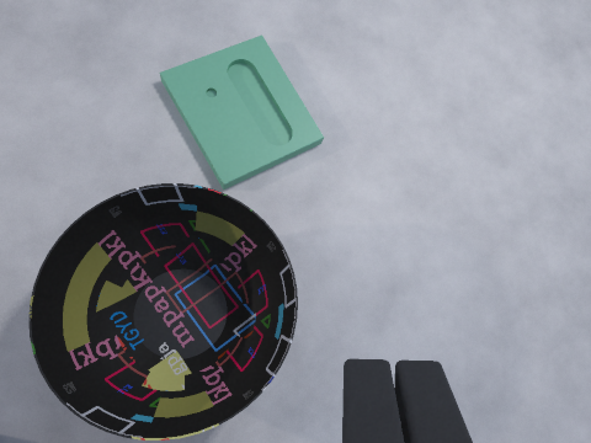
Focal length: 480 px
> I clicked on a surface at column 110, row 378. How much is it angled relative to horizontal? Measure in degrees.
56°
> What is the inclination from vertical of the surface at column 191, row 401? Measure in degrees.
32°
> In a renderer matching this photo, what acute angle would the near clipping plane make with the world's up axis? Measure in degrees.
73°
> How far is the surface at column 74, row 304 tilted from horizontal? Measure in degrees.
61°
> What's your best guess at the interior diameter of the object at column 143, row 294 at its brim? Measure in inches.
5.9 in
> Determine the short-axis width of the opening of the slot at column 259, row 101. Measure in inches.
1.0 in
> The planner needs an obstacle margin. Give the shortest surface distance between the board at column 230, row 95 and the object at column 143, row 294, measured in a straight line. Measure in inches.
1.8 in
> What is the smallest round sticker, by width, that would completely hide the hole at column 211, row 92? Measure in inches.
0.3 in
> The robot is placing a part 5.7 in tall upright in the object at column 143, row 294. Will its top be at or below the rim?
no
